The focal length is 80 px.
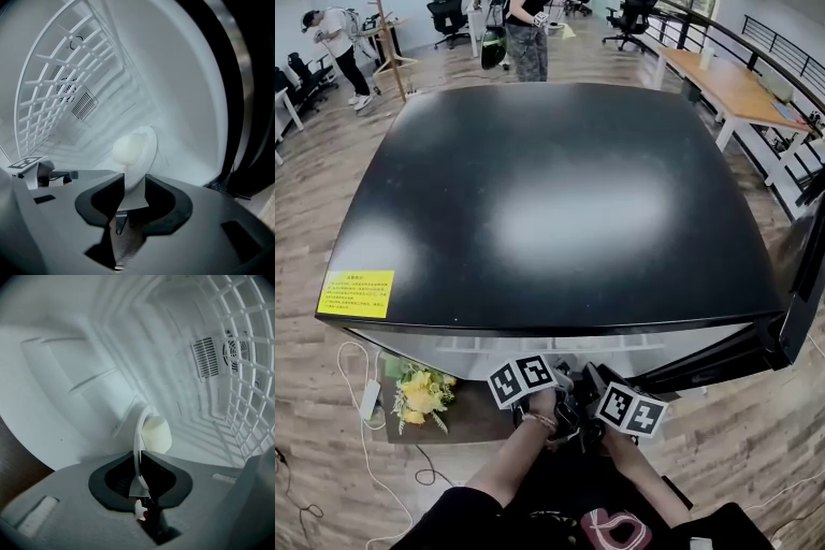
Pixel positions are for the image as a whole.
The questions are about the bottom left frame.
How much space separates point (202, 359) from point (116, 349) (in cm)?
19.0

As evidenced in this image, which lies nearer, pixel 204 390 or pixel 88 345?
pixel 88 345

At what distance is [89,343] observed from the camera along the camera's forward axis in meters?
0.09

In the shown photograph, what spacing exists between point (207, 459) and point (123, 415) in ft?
0.69

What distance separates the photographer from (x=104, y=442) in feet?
0.28

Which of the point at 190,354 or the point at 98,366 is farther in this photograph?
the point at 190,354

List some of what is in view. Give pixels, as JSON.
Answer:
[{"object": "wire shelf", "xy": [249, 382]}, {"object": "pale bun", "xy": [156, 434]}, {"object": "plate", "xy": [138, 431]}]

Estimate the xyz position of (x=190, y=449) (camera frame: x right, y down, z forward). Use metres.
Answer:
(0.138, 0.099, 0.178)

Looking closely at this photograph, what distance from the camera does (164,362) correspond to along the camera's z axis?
0.509 feet

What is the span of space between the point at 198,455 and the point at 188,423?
0.11m

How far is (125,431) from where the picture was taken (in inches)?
4.64

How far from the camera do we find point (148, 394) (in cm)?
21.1

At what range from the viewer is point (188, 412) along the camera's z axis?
0.717ft

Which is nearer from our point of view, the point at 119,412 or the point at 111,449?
the point at 111,449

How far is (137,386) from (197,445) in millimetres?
216

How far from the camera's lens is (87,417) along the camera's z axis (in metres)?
0.08

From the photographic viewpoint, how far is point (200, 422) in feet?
0.70

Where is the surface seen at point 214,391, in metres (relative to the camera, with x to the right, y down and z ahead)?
(0.199, -0.055, 0.159)
